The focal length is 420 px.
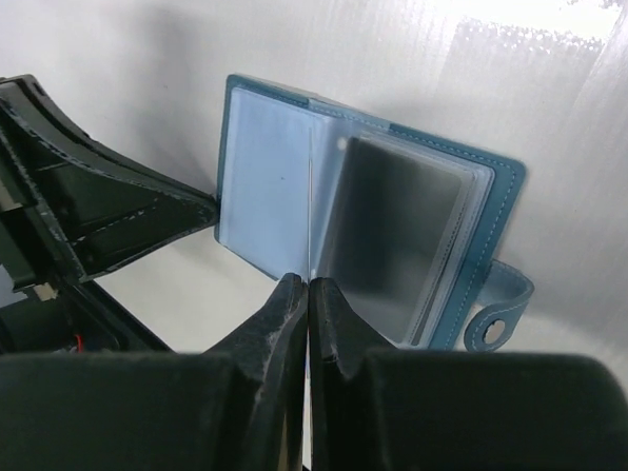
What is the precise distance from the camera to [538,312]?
16.3 centimetres

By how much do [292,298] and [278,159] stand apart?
109mm

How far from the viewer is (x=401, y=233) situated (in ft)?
0.586

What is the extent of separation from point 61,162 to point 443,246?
17.9cm

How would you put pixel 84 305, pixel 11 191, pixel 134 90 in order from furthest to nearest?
pixel 84 305
pixel 134 90
pixel 11 191

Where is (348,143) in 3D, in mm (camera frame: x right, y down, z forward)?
(15, -41, 184)

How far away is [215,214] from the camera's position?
24.1 centimetres

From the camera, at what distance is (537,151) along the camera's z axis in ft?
0.483

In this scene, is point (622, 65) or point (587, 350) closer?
point (622, 65)

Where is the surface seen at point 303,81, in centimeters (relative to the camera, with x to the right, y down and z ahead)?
(-0.5, -7.3, 19.6)

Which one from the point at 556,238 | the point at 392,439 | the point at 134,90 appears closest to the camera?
the point at 392,439

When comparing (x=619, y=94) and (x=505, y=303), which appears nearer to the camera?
(x=619, y=94)

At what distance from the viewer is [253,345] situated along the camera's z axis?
0.267 ft

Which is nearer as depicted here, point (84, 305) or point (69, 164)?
point (69, 164)

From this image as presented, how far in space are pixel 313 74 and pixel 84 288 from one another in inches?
12.75

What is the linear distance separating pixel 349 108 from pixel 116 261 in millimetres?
147

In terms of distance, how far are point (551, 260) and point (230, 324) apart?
20.4 centimetres

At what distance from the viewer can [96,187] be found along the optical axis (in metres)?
0.206

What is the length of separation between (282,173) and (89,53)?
198 mm

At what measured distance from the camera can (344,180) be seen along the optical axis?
190mm

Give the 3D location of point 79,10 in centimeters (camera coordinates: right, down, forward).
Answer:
(-16.5, -15.8, 28.7)

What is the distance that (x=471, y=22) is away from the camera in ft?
0.485

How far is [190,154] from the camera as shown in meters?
0.260
